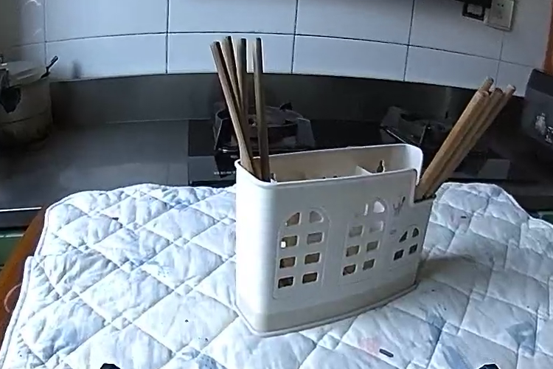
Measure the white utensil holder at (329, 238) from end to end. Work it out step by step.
Real span ≈ 15.9 cm
Edges: (326, 149), (339, 317)
Span in the image = √((339 - 326)² + (317 - 149)²) = 169 px
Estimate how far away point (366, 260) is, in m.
0.415
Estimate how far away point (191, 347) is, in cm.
38.5
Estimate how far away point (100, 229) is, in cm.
54.9
